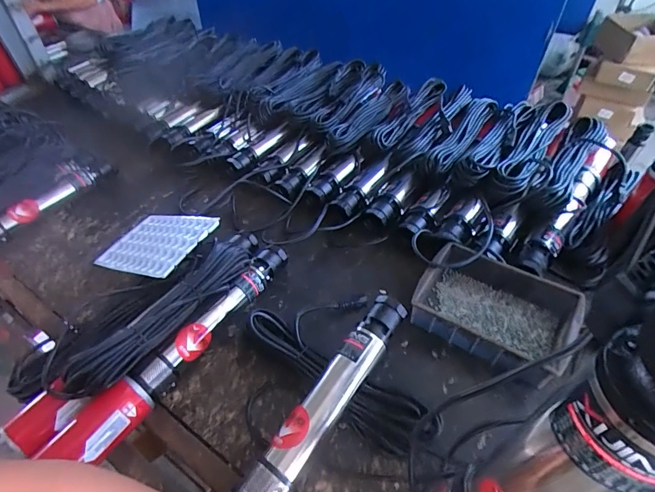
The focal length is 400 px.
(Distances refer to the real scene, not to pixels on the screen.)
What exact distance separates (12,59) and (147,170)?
902 mm

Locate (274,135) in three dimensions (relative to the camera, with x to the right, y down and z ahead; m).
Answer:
(-0.149, -0.306, 1.105)

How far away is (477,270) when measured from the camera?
80.8 cm

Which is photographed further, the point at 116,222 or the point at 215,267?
the point at 116,222

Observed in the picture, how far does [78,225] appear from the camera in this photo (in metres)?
0.962

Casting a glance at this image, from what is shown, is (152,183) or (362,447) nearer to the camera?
(362,447)

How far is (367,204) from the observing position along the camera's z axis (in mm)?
936

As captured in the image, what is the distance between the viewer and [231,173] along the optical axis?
3.466ft

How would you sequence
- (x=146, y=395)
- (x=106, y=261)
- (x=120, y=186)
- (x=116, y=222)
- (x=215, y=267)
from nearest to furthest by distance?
(x=146, y=395) → (x=215, y=267) → (x=106, y=261) → (x=116, y=222) → (x=120, y=186)

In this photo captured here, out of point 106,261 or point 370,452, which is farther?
point 106,261

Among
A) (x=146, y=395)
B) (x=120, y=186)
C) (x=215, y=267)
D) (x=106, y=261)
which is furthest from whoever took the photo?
(x=120, y=186)

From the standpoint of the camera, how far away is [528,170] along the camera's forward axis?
924 millimetres

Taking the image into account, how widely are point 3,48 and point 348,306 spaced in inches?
65.46

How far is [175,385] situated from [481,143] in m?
0.874

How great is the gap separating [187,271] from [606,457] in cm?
66.9

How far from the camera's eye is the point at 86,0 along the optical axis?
1801 millimetres

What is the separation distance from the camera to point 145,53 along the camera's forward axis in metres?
1.339

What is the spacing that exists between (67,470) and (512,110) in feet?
3.796

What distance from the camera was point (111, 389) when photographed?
589mm

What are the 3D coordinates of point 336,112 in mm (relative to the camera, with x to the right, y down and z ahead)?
(23, -361, 1092)

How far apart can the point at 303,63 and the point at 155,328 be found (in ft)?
3.253

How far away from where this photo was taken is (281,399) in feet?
2.196

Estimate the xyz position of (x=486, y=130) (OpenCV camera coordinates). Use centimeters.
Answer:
(39.6, -29.2, 105.3)
